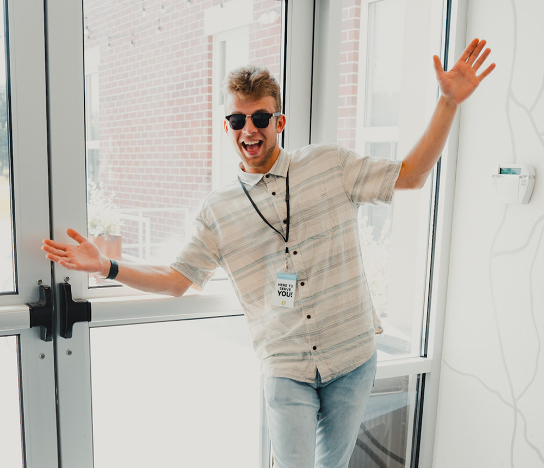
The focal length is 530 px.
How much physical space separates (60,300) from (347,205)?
1016mm

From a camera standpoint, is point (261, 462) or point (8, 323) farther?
point (261, 462)

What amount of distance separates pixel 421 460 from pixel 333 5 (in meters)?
2.11

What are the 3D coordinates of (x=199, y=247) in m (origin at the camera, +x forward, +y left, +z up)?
(1.77, 0.24, -0.04)

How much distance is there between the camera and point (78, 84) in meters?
1.77

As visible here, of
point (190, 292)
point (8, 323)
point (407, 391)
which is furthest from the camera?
point (407, 391)

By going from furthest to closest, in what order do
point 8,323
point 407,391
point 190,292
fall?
point 407,391 → point 190,292 → point 8,323

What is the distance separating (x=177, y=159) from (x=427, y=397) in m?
1.61

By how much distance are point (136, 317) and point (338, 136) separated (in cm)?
112

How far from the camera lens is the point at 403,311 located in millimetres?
2527

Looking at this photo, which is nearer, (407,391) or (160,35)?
(160,35)

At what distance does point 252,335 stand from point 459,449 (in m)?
1.25

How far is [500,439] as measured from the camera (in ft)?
7.19

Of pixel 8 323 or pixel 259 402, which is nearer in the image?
pixel 8 323

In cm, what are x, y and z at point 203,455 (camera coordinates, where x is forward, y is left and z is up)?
(222, 29, -93)

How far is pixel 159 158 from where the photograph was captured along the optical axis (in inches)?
78.8

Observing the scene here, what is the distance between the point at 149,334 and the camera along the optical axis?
2.05m

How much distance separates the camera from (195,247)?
1767 mm

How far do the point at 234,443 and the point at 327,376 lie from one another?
0.81 meters

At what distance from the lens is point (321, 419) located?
70.2 inches

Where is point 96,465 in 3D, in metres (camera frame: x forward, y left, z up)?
(1.98, 0.66, -0.87)

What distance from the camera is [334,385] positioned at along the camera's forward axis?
1724 mm

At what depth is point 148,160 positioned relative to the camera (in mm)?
1981
